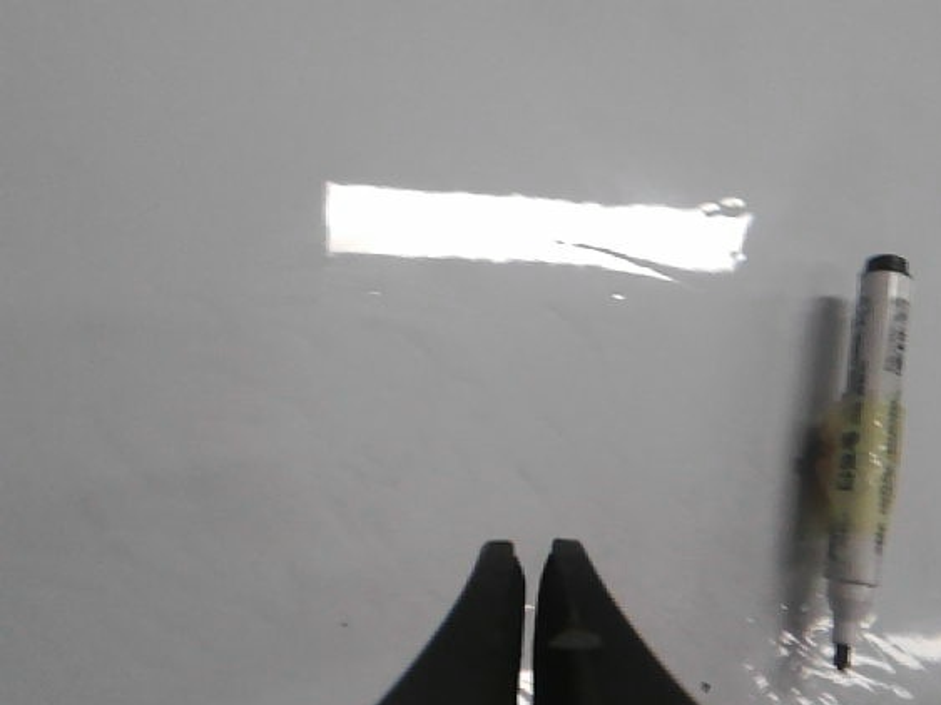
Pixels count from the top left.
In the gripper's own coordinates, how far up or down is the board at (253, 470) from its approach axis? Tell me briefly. The gripper should go 27 millimetres down.
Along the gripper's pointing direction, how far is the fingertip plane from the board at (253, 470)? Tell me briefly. Around 93 millimetres forward.
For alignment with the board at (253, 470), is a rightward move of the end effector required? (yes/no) no
